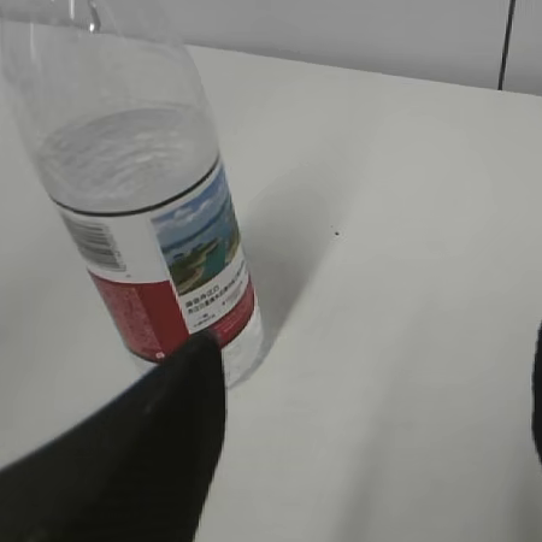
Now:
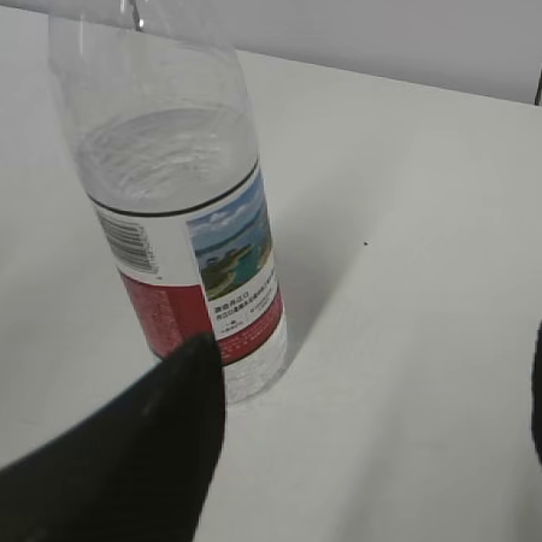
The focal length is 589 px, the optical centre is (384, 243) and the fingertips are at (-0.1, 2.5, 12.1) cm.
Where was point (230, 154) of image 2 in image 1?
[191, 151]
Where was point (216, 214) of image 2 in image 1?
[180, 211]
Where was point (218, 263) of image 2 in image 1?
[186, 258]
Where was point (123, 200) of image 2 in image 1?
[86, 201]
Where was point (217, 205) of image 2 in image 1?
[180, 201]
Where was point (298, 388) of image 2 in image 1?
[277, 378]
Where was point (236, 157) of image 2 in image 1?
[197, 153]
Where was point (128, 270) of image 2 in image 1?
[97, 270]
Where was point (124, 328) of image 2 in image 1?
[99, 327]
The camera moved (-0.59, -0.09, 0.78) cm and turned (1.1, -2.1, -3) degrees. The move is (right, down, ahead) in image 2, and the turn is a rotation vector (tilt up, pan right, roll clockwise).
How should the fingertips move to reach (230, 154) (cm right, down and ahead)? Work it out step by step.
In image 1: (191, 151)
Lens distortion: small
Without the rotation = (191, 151) rotated by (-1.1, 2.1, 3) degrees = (220, 154)
Parallax in x = 220 - 230 = -10 px
Pixels from centre = 220 - 384 = -164 px
Depth = (focal length * move right - pixels from centre * move ahead) / parallax = (589 * (-0.59) - (-164) * 0.78) / (-10) = (-347.51 - (-127.92)) / (-10) = -219.59 / (-10) = 22.0 cm
Right of the camera = (x - centre x) * depth / focal length = (230 - 384) * 22.0 / 589 = -5.8 cm
Down from the camera = (y - centre y) * depth / focal length = (154 - 243) * 22.0 / 589 = -3.3 cm
From the fingertips = (right, down, depth) - fingertips = (-5.8, -3.3, 22.0) - (-0.1, 2.5, 12.1) = (-5.7, -5.8, 9.9) cm
Between the fingers? no
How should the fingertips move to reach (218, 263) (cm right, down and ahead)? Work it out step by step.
In image 1: (186, 258)
Lens distortion: small
Without the rotation = (186, 258) rotated by (-1.1, 2.1, 3) degrees = (209, 259)
Parallax in x = 209 - 218 = -9 px, too small to triangulate
Estimated depth ≈ 23.4 cm
Right of the camera = (x - centre x) * depth / focal length = (218 - 384) * 23.4 / 589 = -6.6 cm
Down from the camera = (y - centre y) * depth / focal length = (263 - 243) * 23.4 / 589 = 0.8 cm
From the fingertips = (right, down, depth) - fingertips = (-6.6, 0.8, 23.4) - (-0.1, 2.5, 12.1) = (-6.5, -1.7, 11.3) cm
Between the fingers? no
